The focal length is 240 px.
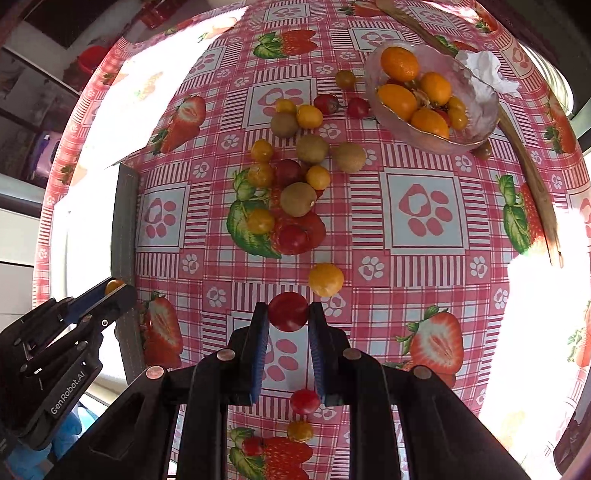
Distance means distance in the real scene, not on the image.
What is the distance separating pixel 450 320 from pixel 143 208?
32.3 centimetres

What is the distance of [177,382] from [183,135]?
0.259 m

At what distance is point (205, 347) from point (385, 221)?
18.9 centimetres

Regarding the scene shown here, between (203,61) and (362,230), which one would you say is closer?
(362,230)

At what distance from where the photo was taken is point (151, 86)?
0.909 ft

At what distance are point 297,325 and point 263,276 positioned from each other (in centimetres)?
7.9

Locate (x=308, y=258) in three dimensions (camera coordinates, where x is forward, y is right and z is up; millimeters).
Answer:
(183, 10, -14)

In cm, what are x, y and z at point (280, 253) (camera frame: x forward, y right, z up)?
(18.8, -1.2, -1.1)

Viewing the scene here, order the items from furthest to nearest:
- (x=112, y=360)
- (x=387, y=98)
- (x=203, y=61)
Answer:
(x=203, y=61), (x=112, y=360), (x=387, y=98)

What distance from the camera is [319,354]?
0.260ft

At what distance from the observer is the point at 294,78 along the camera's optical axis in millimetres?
219

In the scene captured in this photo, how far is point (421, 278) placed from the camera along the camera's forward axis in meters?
0.163

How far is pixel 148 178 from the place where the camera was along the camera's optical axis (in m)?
0.234

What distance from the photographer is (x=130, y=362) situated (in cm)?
17.0

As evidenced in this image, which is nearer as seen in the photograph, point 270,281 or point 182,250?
point 270,281

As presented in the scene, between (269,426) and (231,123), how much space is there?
0.988 ft

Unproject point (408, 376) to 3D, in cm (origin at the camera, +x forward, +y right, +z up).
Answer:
(6.1, 3.8, -4.4)

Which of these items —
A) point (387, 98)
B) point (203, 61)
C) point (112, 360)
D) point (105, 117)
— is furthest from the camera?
point (105, 117)

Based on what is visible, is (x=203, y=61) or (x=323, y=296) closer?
(x=323, y=296)

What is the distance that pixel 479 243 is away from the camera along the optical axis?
0.156 m

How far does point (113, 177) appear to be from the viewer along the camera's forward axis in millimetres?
223

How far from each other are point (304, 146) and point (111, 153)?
12.20 inches

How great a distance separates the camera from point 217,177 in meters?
0.212
